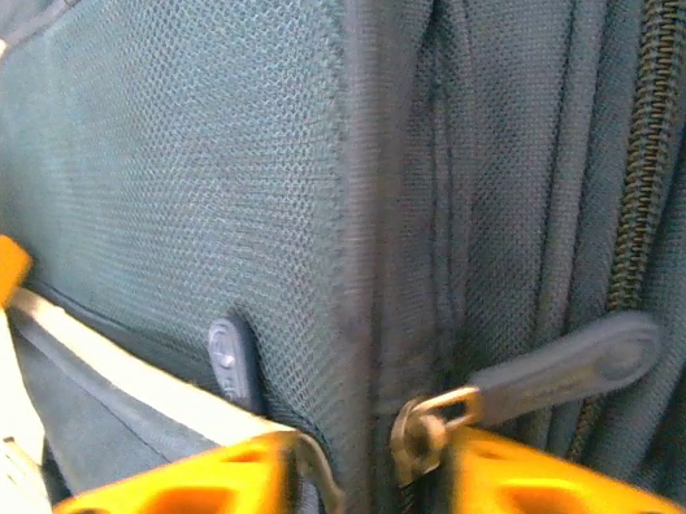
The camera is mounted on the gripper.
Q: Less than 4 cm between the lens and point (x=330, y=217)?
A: No
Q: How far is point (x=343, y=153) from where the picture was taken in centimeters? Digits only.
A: 9
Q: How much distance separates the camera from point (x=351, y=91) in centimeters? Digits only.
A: 8
